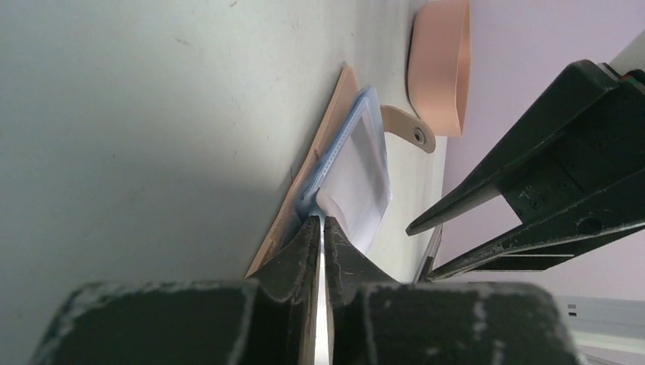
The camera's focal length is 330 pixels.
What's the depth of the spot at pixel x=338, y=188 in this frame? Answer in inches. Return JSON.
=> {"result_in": 6.1}
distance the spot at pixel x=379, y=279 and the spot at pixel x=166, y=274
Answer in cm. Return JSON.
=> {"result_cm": 5.5}
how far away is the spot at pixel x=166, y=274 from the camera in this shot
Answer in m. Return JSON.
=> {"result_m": 0.085}
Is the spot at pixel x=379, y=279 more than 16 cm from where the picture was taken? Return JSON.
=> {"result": false}
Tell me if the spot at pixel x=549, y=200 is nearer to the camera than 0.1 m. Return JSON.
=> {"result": false}
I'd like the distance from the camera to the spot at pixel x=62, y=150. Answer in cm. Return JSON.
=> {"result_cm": 6.0}
